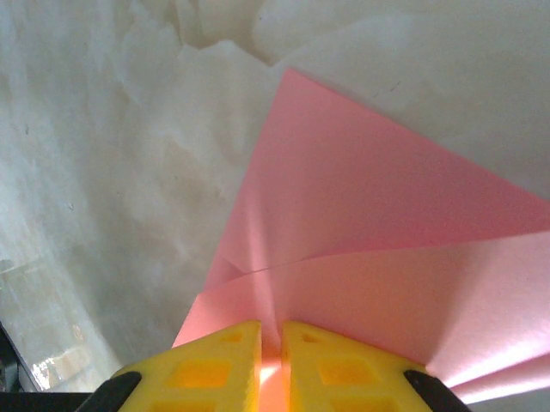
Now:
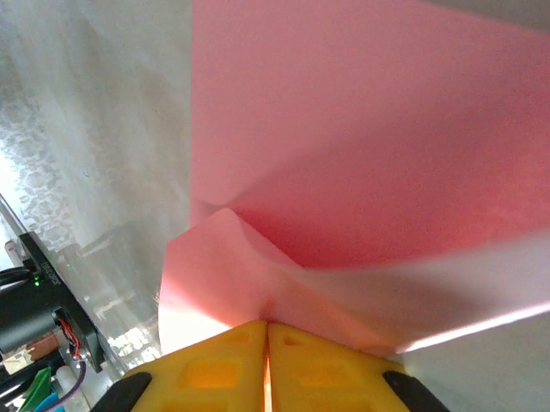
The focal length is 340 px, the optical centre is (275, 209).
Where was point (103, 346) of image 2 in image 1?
[22, 379]
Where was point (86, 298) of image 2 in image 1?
[16, 322]
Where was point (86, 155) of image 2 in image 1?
[75, 190]
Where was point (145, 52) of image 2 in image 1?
[179, 131]
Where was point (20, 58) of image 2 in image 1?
[18, 83]
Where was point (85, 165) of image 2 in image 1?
[71, 198]
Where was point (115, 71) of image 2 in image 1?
[140, 134]
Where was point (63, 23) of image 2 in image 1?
[90, 77]
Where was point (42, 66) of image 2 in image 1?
[47, 100]
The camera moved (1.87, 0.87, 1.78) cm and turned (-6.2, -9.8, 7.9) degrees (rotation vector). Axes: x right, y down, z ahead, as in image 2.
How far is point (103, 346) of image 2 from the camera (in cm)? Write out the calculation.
Same point in image 1: (22, 379)
Lens distortion: small
With the camera's turn undone = (22, 379) rotated by (6.2, 9.8, -7.9) degrees = (131, 346)
Parallax in x = 131 − 103 = 28 px
Pixels from centre = 131 − 275 = -144 px
Depth = (focal length × move right − pixels from centre × move ahead) / parallax = (340 × 1.87 − (-144) × 1.78) / 28 = (635.8 − (-256.32)) / 28 = 892.12 / 28 = 31.9 cm
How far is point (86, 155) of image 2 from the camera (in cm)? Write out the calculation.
Same point in image 1: (75, 190)
Lens distortion: small
With the camera's turn undone = (75, 190) rotated by (6.2, 9.8, -7.9) degrees = (142, 178)
Parallax in x = 142 − 86 = 56 px
Pixels from centre = 142 − 275 = -133 px
Depth = (focal length × move right − pixels from centre × move ahead) / parallax = (340 × 1.87 − (-133) × 1.78) / 56 = (635.8 − (-236.74)) / 56 = 872.54 / 56 = 15.6 cm
